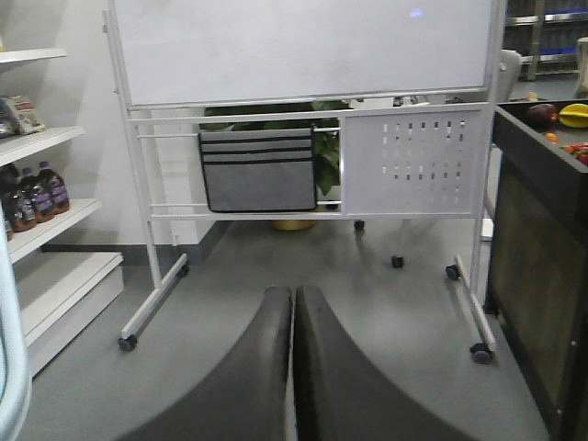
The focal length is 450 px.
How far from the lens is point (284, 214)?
161.3cm

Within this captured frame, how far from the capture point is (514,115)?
4.779 ft

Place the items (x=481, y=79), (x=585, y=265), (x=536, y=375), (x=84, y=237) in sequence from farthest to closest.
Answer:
(x=84, y=237) → (x=481, y=79) → (x=536, y=375) → (x=585, y=265)

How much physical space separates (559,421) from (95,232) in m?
1.977

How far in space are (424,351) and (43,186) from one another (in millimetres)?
1454

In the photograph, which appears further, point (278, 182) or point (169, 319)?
point (169, 319)

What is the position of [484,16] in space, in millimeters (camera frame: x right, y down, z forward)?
(550, -539, 1313)

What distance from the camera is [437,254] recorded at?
6.924ft

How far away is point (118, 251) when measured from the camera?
7.281ft

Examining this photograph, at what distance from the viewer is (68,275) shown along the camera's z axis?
1836 mm

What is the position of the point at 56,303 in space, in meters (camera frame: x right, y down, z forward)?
(-0.839, 0.352, 1.632)

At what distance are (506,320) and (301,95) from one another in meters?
0.959

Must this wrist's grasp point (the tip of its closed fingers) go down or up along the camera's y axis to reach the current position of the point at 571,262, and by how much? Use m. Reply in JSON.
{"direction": "down", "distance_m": 0.095}

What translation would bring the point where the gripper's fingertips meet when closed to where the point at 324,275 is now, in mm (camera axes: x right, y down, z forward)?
(142, 280, 1886)

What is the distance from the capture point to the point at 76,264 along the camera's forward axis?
1919 millimetres

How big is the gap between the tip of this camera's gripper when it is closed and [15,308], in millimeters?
204

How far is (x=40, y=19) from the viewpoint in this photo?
1.857m

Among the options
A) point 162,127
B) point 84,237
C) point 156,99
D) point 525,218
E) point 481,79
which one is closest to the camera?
point 525,218

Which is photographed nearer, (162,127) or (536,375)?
(536,375)

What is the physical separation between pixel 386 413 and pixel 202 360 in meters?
1.600

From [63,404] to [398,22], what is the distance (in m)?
1.537

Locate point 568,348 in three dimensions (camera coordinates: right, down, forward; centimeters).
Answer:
(60.8, 31.8, 100.9)

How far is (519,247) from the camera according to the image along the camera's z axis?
1.317 metres

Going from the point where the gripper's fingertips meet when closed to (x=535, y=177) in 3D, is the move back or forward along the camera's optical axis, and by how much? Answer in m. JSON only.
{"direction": "forward", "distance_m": 0.945}

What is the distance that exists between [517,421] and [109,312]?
58.72 inches

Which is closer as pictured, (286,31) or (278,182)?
(286,31)

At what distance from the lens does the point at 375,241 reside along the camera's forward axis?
228.7cm
